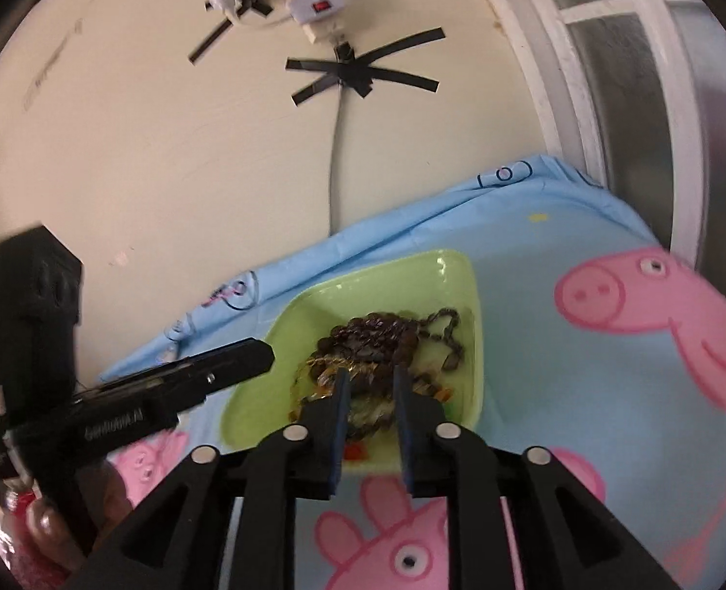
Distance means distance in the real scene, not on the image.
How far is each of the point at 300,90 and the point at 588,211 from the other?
0.389m

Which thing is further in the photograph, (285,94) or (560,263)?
(285,94)

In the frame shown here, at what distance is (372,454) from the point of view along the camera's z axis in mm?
165

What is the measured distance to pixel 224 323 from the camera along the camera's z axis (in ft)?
1.478

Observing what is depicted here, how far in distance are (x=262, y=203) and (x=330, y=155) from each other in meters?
0.120

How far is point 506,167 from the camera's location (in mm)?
359

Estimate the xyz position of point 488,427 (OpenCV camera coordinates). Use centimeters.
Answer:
(7.1, 7.5, 14.7)

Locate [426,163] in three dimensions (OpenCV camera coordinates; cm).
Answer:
(8.9, -18.8, 38.9)

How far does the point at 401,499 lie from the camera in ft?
0.447

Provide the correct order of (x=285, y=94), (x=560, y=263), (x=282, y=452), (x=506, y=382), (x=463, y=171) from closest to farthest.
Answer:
(x=282, y=452) → (x=506, y=382) → (x=560, y=263) → (x=285, y=94) → (x=463, y=171)

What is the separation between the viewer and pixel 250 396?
0.677 feet

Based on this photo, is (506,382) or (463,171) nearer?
(506,382)

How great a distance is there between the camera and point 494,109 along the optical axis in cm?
34.5

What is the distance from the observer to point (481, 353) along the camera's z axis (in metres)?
0.131

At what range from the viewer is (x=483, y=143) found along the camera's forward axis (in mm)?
373

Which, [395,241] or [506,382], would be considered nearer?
[506,382]

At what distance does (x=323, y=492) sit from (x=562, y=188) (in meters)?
0.388

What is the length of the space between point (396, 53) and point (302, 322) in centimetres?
36.8

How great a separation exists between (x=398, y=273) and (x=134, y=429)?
0.213 meters

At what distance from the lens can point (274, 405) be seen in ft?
0.708

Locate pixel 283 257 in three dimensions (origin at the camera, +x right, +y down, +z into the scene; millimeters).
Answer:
(-123, -59, 449)

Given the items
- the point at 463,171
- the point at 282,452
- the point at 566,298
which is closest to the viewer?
the point at 282,452

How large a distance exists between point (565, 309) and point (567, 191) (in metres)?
0.201
